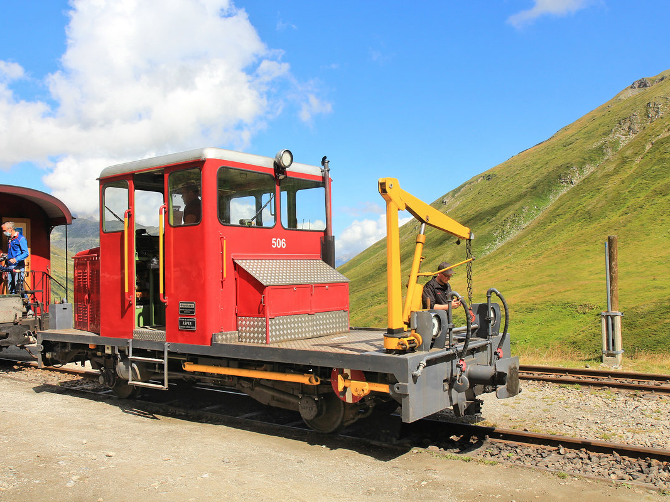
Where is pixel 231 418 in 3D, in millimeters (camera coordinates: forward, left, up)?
(7175, 1370, -2220)

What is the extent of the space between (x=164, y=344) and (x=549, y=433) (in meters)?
4.84

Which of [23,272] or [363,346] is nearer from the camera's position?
[363,346]

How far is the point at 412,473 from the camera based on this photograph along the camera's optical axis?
521 centimetres

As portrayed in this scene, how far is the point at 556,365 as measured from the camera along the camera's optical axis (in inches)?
444

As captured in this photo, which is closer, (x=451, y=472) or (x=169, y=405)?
(x=451, y=472)

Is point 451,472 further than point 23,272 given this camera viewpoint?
No

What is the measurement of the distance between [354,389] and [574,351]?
11209mm

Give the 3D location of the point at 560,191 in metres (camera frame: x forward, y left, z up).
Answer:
(45.99, -18.94, 5.04)

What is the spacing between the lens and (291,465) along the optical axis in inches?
214

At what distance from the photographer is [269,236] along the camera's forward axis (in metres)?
7.34

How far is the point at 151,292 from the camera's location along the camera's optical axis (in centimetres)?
789

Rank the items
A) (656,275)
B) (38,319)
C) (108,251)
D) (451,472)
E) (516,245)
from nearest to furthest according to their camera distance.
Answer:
1. (451,472)
2. (108,251)
3. (38,319)
4. (656,275)
5. (516,245)

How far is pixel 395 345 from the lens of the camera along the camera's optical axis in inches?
211

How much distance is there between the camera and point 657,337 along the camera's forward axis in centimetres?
1515

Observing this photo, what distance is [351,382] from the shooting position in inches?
217

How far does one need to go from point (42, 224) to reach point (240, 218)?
844 cm

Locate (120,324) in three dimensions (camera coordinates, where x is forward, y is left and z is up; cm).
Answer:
(777, 308, -106)

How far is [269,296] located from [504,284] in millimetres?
24867

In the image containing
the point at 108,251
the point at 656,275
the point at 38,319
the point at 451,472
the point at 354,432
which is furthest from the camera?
the point at 656,275

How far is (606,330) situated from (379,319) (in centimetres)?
1681

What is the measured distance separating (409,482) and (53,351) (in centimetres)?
683

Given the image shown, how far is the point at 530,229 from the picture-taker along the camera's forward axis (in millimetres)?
41090
